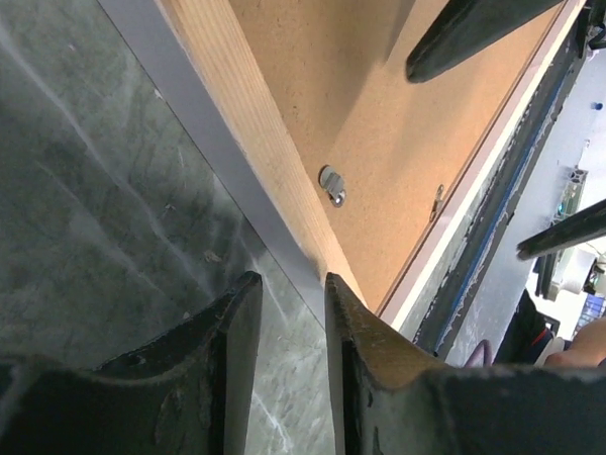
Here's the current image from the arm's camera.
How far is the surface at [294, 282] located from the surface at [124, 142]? Around 9.1 centimeters
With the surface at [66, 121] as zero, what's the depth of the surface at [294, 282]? Around 8.3 centimeters
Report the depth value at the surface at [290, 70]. Around 12.2 centimeters
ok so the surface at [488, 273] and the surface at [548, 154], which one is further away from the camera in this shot The surface at [548, 154]
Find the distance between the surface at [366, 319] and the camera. Around 9.8 centimeters
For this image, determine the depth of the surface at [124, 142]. Around 10.3 centimeters
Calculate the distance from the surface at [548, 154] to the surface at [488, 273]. Around 20.5 centimeters
